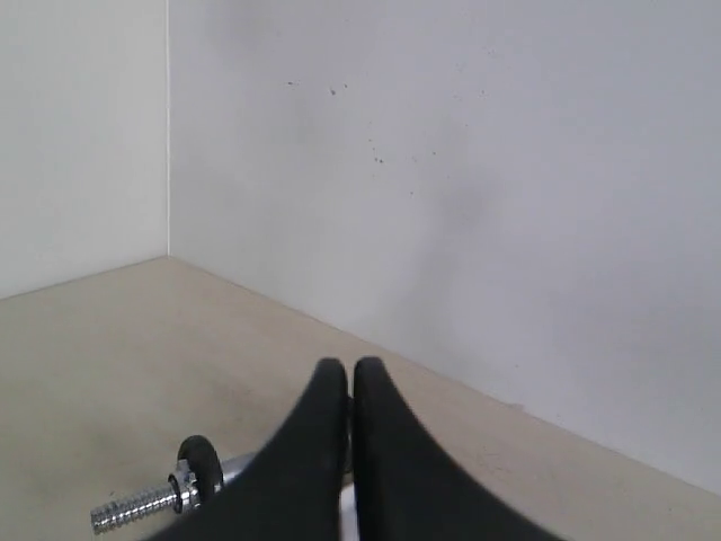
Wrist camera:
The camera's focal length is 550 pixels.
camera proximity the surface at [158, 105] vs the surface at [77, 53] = surface at [77, 53]
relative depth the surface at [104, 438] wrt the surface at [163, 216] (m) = -0.570
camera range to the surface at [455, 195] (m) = 0.814
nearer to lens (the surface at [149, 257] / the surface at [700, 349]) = surface at [700, 349]
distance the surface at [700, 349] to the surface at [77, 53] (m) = 1.060
